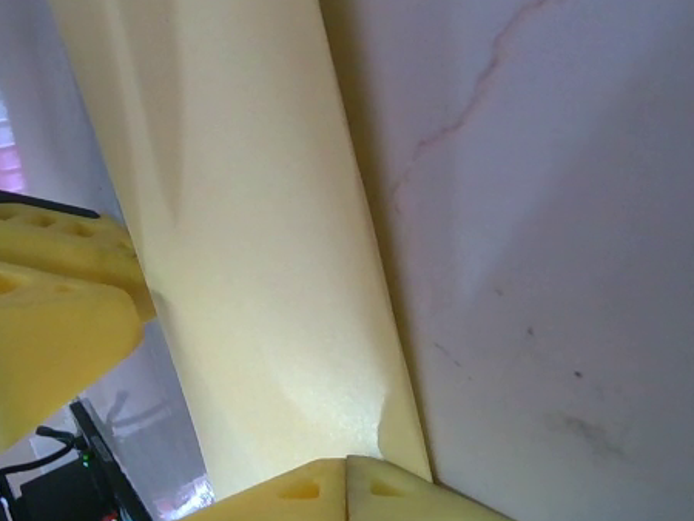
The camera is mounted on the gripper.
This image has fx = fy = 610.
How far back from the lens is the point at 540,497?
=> 6.4 cm
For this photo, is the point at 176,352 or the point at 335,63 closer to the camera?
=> The point at 335,63
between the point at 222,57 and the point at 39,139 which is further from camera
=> The point at 39,139
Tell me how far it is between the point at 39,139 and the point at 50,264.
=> 11.9 cm
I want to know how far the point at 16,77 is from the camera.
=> 25.5 cm
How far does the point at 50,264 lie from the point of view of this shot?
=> 16.1 cm
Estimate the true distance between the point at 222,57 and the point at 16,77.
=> 21.1 cm
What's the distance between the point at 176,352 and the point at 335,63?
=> 12.1 cm
